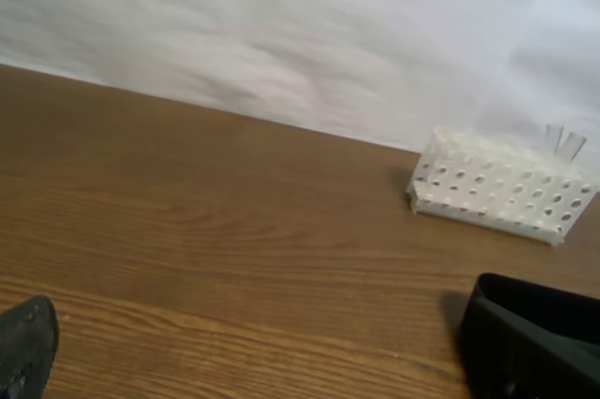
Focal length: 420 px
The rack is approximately 3.9 in in width.
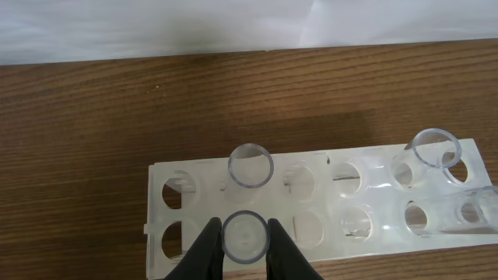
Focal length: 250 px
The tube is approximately 0.6 in in width.
